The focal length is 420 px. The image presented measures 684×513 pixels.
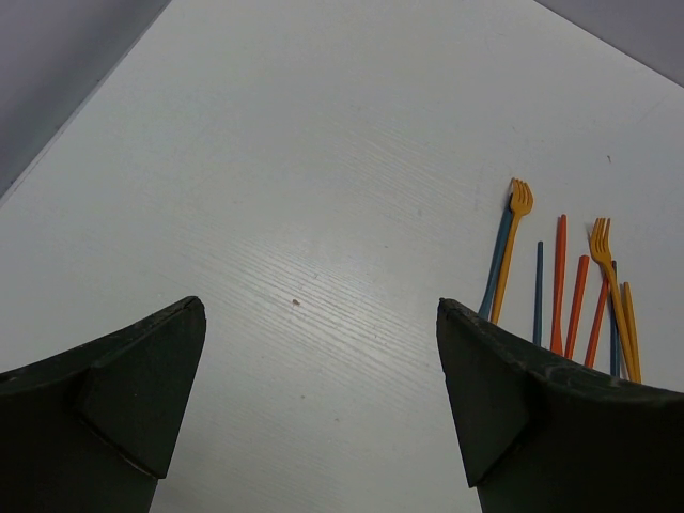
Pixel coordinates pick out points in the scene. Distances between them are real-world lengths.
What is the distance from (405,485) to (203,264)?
25.2cm

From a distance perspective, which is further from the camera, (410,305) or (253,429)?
(410,305)

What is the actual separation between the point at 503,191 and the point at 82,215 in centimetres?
40.4

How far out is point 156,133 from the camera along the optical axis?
0.383 metres

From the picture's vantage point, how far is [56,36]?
0.370 metres

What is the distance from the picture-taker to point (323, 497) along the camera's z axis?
0.332 meters

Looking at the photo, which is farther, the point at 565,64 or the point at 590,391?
the point at 565,64

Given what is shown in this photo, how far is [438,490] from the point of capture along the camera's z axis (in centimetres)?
35.1

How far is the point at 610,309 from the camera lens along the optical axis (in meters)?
0.433

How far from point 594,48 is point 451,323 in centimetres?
57.8

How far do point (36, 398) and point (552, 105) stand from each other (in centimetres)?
56.1

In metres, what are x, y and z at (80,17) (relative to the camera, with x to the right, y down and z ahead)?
(-0.234, -0.225, 0.383)

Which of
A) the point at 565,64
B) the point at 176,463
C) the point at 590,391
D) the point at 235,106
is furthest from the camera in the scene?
the point at 565,64

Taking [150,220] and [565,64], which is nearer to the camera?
[150,220]

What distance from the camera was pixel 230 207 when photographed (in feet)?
1.240

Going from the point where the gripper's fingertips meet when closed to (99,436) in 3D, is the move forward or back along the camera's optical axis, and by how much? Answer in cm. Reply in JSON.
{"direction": "back", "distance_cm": 6.5}

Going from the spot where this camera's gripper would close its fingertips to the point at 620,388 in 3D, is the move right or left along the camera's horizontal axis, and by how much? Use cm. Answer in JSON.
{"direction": "right", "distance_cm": 5.4}

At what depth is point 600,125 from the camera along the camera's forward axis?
1.634ft

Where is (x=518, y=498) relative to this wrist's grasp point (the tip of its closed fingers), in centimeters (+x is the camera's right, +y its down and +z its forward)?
(4.3, 3.2, -6.5)

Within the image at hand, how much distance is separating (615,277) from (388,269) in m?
0.248

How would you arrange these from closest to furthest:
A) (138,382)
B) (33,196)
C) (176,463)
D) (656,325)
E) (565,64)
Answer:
(138,382) < (176,463) < (33,196) < (656,325) < (565,64)

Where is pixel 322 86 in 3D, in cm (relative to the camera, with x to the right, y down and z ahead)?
(-1.2, -18.0, 43.2)

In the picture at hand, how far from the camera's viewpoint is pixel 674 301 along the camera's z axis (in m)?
0.452

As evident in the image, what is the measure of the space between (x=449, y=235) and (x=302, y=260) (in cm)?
14.9

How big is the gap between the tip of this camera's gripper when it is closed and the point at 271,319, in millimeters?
218

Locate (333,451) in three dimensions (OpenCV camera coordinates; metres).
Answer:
(0.000, 0.156, 0.342)

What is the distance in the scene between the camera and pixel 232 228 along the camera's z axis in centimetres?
37.4
